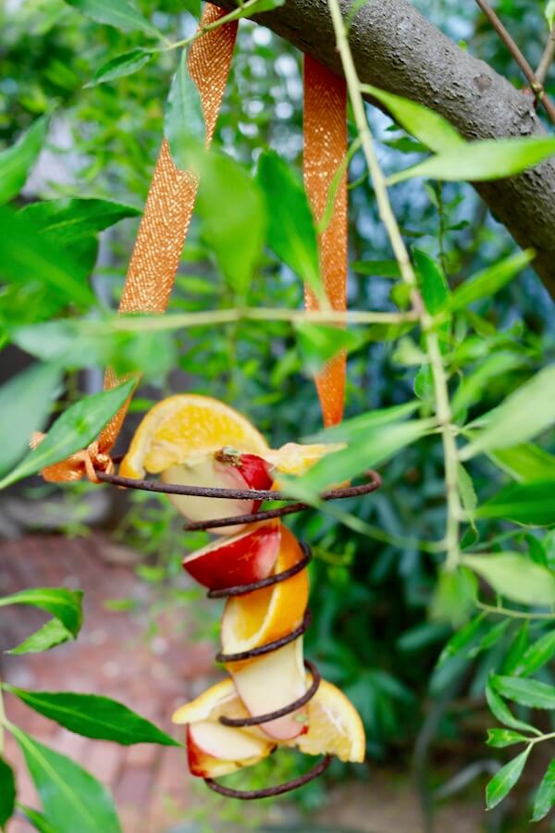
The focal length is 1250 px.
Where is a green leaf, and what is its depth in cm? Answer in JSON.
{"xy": [94, 717], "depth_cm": 62.8}
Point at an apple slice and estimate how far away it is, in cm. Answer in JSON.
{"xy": [218, 478], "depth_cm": 70.5}
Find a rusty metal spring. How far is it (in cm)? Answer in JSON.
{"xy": [257, 585], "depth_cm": 70.9}
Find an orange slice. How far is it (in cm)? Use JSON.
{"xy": [188, 434], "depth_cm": 73.9}
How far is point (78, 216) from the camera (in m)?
0.616
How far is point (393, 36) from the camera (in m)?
0.660
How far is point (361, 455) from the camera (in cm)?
47.2
